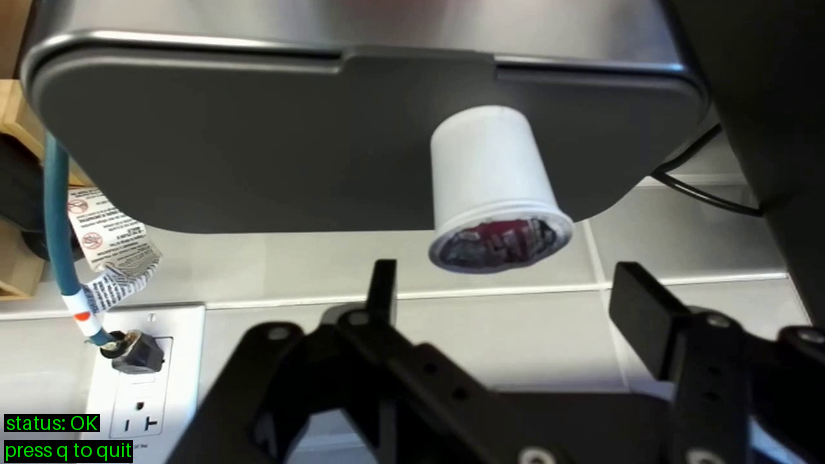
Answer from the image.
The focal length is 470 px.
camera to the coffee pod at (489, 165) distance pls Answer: The coffee pod at (489, 165) has a depth from the camera of 14.8 centimetres.
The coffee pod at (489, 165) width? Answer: The coffee pod at (489, 165) is roughly 3.9 centimetres across.
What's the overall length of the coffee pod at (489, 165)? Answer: Taking its longest dimension, the coffee pod at (489, 165) measures about 5.8 centimetres.
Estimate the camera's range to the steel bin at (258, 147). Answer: From the lens, the steel bin at (258, 147) is about 16.8 centimetres away.
